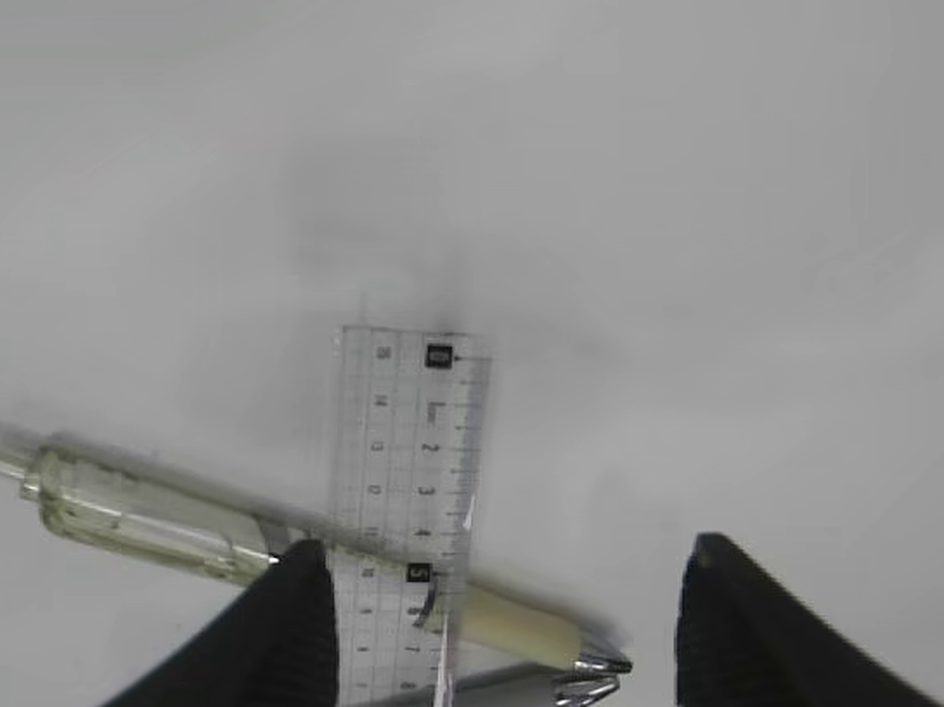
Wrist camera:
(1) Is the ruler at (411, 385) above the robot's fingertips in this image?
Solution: yes
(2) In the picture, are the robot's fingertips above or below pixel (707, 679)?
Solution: above
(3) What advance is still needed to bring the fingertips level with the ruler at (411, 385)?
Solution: 0.054 m
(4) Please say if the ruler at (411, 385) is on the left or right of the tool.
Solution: left
